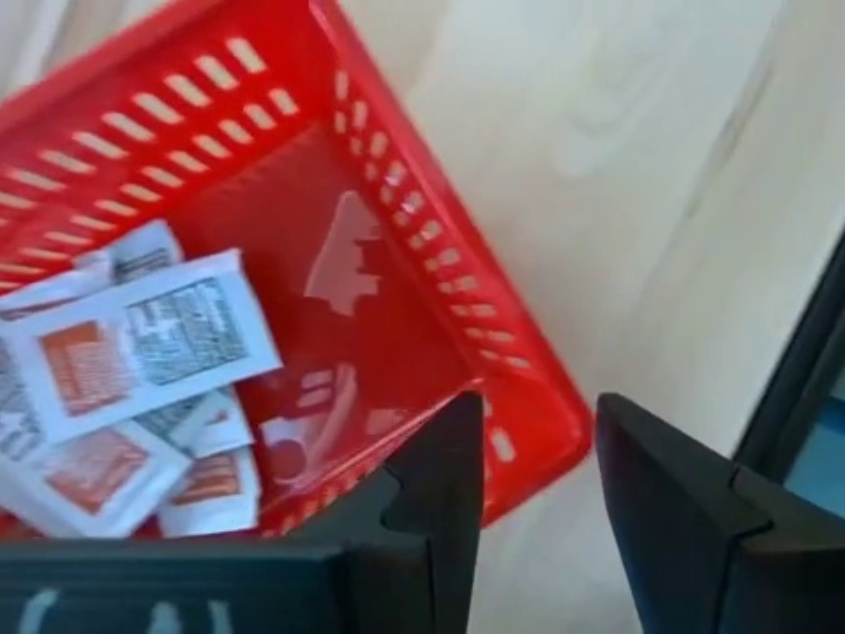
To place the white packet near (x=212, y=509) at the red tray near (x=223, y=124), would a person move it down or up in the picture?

up

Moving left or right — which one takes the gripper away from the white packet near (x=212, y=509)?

right

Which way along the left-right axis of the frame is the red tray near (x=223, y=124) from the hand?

left

